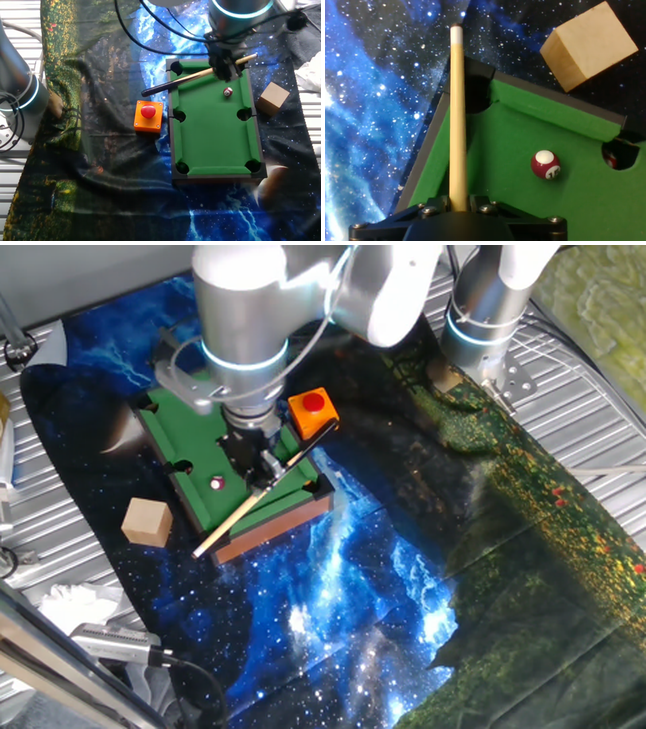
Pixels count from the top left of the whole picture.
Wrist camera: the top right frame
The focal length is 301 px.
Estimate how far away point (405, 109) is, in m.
0.335
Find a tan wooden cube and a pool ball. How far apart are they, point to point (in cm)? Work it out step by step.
Tan wooden cube: at (587, 44), depth ≈ 28.4 cm
Pool ball: at (545, 165), depth ≈ 25.2 cm
Difference across the image ≈ 11.9 cm
Depth difference = 28.4 − 25.2 = 3.2 cm
Distance = √(difference across the image² + depth difference²) = √(11.9² + 3.2²) = 12.3 cm
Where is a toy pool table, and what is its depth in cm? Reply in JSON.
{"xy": [596, 214], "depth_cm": 26.9}
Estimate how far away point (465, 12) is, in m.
0.350
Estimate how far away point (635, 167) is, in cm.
27.4
